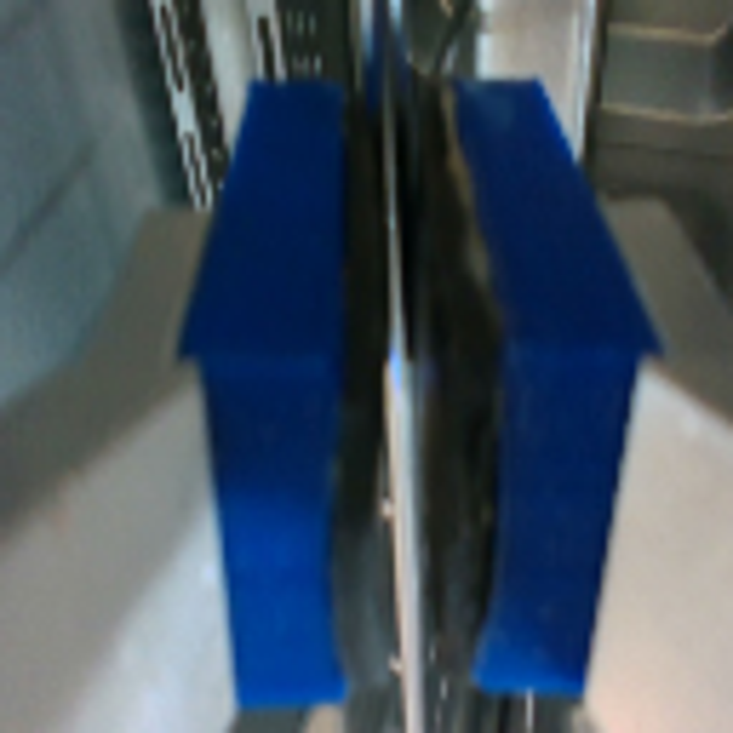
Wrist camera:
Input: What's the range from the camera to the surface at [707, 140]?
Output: 25.7 centimeters, roughly.
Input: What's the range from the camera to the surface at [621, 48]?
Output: 25.4 centimeters, roughly.
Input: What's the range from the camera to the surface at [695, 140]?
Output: 25.8 centimeters, roughly.
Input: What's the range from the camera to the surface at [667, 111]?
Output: 25.7 centimeters, roughly.
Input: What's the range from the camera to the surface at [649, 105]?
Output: 25.8 centimeters, roughly.
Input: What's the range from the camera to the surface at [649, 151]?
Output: 26.2 centimeters, roughly.
